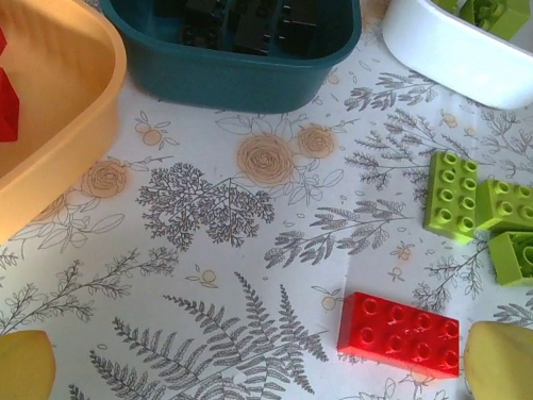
Q: Which of the white bin at 460,56 and the orange bin at 65,100 is the more distant one from the gripper's fingertips?
(a) the orange bin (b) the white bin
A: (b) the white bin
Q: The white bin at 460,56 stays where it is. Does the loose red brick at 399,334 need to move up or down in the image to get there?
(a) down (b) up
A: (b) up
Q: Does the loose red brick at 399,334 have to be shifted right or left in the frame to come in line with the gripper?
(a) right (b) left
A: (b) left
Q: Is 40 millimeters forward too short, in the sense that the gripper's fingertips would stop short of the loose red brick at 399,334?
(a) Yes (b) No
A: (a) Yes
